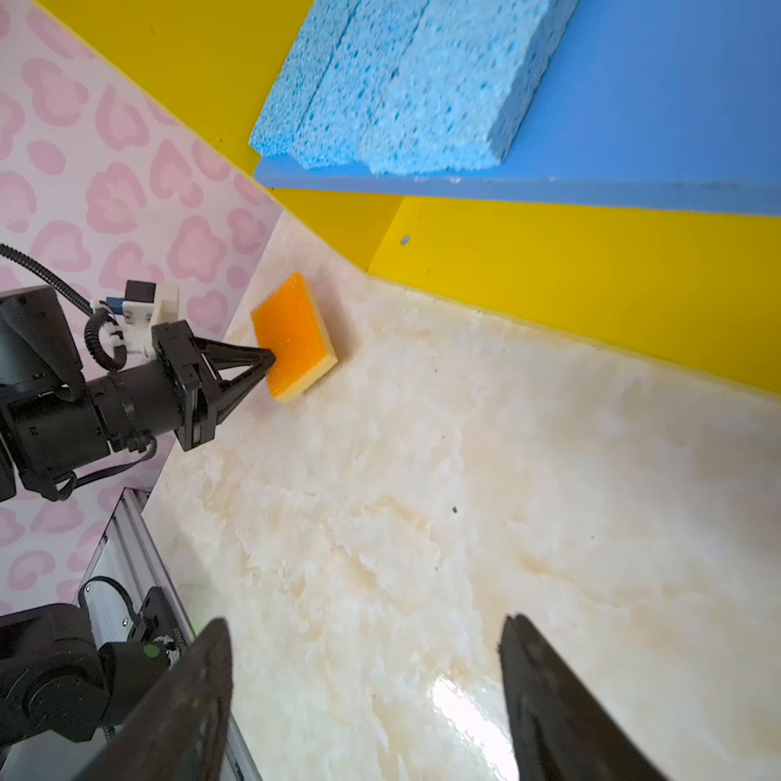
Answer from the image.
Prompt: Scrolling through this picture from its lower end, which of the orange sponge near x=287, y=318 or the light blue sponge near x=374, y=41 do you come across first?
Response: the orange sponge

Prompt: Which way should the gripper move sideways to back away from the orange sponge near x=287, y=318, right or left, from the camera's view?
Response: right

